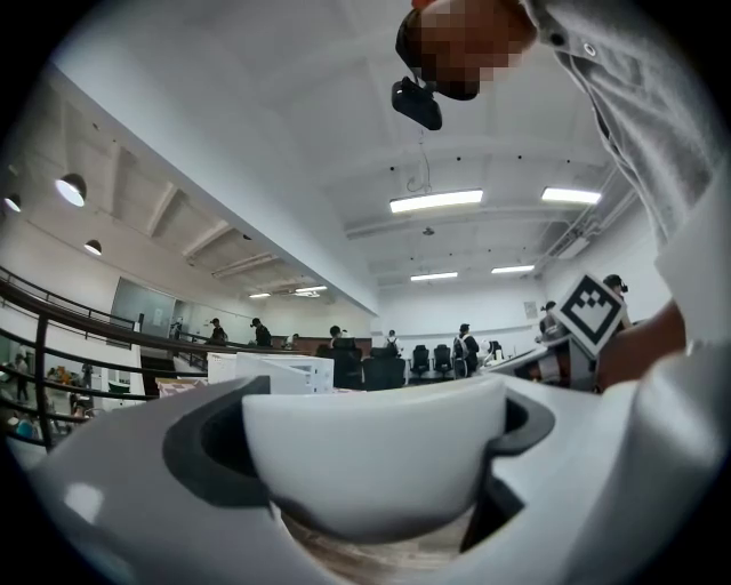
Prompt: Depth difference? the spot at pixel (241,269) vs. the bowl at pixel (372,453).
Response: about 15.4 ft

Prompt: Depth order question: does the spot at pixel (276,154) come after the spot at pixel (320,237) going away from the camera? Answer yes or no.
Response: no

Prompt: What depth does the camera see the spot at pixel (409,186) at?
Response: about 8.8 ft

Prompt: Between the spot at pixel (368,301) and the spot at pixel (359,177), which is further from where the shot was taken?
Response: the spot at pixel (368,301)

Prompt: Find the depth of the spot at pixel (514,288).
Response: about 16.0 ft

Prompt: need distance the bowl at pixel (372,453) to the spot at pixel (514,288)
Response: about 22.6 ft

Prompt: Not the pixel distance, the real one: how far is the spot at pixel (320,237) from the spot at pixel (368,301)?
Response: about 8.2 ft

